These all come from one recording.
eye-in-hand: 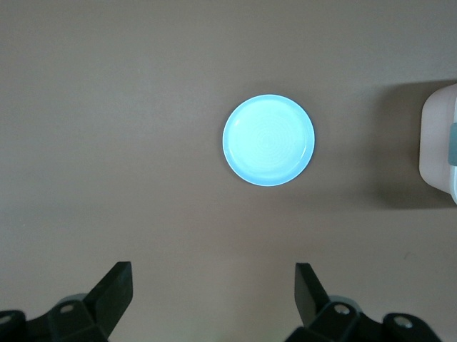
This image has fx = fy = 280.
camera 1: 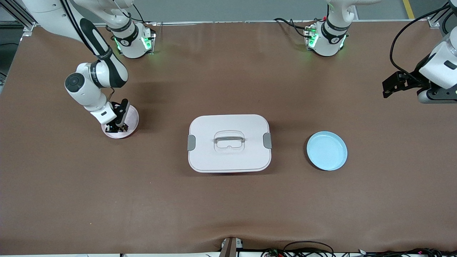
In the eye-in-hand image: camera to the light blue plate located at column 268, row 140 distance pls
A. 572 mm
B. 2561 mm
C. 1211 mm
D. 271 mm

A

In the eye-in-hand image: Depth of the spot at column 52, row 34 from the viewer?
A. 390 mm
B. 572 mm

B

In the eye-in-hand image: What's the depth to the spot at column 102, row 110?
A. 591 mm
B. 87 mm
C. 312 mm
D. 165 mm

A

